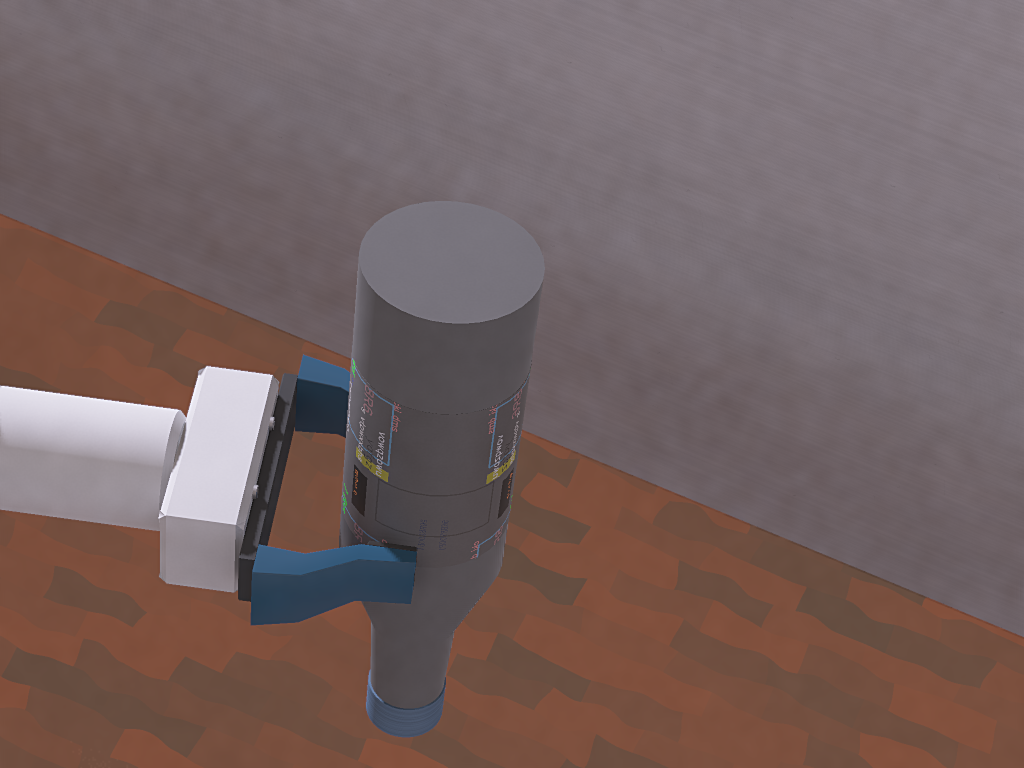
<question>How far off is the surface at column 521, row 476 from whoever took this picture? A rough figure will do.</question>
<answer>Approx. 114 centimetres.</answer>
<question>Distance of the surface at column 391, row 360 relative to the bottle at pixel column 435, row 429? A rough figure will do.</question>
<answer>Approx. 3 centimetres.</answer>
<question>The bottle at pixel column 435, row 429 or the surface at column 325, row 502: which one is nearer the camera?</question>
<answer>The bottle at pixel column 435, row 429.</answer>
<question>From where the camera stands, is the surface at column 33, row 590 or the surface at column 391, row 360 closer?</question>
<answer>The surface at column 391, row 360.</answer>
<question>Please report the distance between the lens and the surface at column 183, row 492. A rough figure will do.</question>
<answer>Approx. 79 centimetres.</answer>
